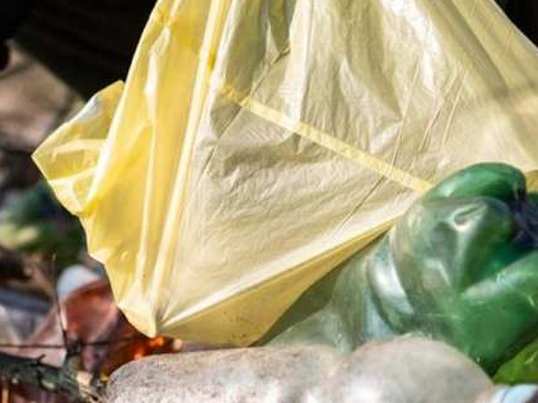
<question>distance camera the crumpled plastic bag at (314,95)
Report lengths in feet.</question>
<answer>roughly 4.6 ft</answer>
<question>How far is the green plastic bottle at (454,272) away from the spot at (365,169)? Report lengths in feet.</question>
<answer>roughly 0.5 ft</answer>
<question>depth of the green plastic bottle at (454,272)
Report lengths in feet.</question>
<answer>roughly 4.1 ft</answer>
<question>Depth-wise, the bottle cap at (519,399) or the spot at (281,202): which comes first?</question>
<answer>the bottle cap at (519,399)</answer>
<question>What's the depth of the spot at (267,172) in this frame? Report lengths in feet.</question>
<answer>roughly 4.6 ft</answer>
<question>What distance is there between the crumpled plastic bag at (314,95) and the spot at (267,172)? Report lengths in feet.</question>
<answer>roughly 0.2 ft</answer>
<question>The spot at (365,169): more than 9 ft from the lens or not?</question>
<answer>no</answer>
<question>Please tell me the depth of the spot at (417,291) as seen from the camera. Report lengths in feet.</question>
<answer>roughly 4.2 ft</answer>
